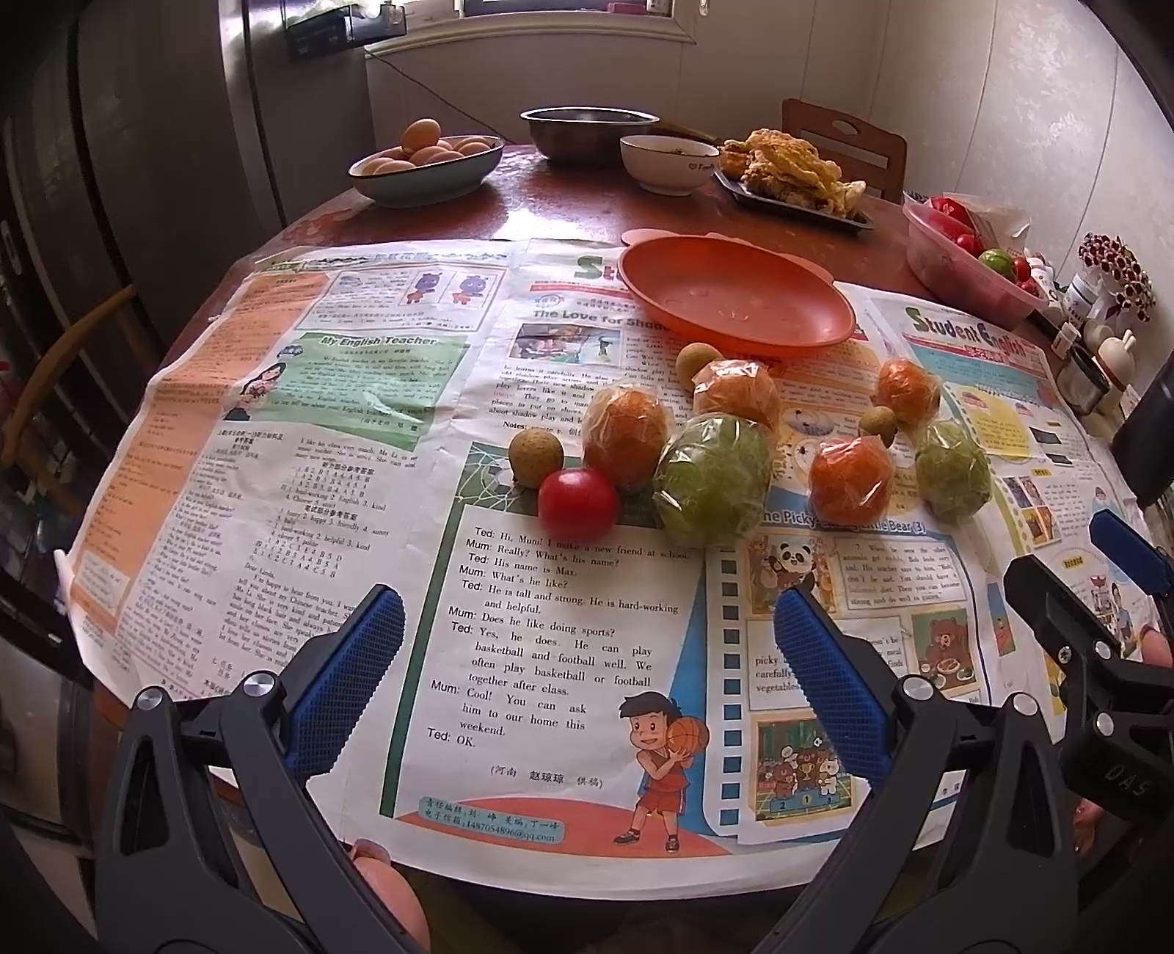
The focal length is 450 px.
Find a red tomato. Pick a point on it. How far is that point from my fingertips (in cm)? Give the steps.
Where the fingertips would meet: pixel (586, 588), depth ≈ 13.1 cm
Red tomato: pixel (577, 501), depth ≈ 16.1 cm
Ahead = object depth − fingertip depth = 16.1 − 13.1 = 3.0 cm
Right of the fingertips ≈ -0.3 cm
Down from the fingertips ≈ -2.3 cm
Total distance = √(ahead² + right² + down²) = √(3.0² + (-0.3)² + (-2.3)²) = 3.8 cm
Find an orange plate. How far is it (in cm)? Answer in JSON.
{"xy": [735, 296], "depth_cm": 28.9}
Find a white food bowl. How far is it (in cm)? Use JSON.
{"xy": [666, 164], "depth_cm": 39.1}
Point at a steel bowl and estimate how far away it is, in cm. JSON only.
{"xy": [569, 133], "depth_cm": 44.5}
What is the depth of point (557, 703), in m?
0.135
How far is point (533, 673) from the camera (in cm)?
14.2
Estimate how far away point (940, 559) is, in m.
0.169
